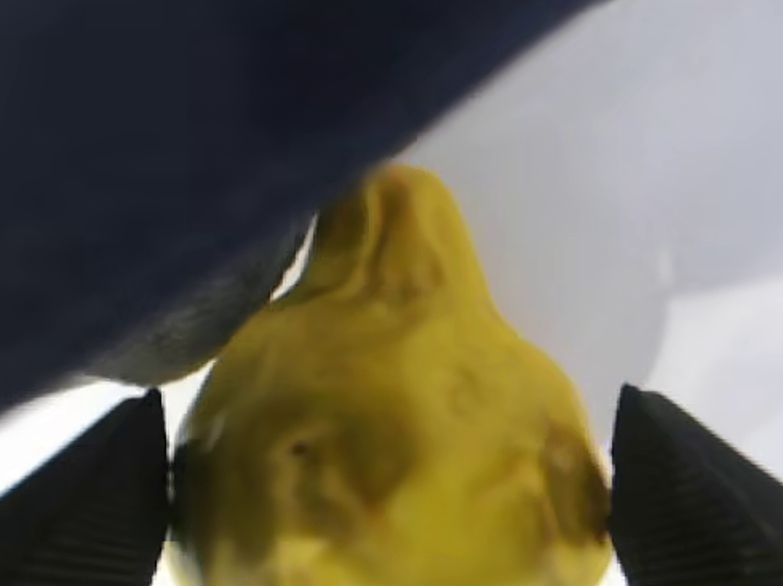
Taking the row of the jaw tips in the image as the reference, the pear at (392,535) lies below it.
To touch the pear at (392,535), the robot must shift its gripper 0.0 centimeters right, 0.1 centimeters down and 1.8 centimeters back.
